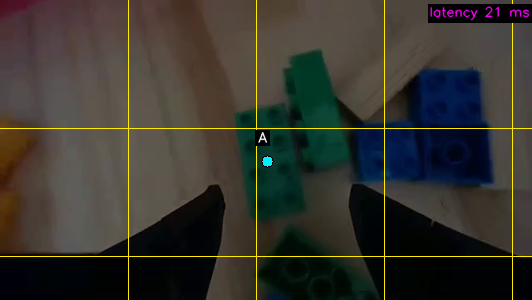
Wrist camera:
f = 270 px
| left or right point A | Left. |
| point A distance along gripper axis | 4.2 cm. |
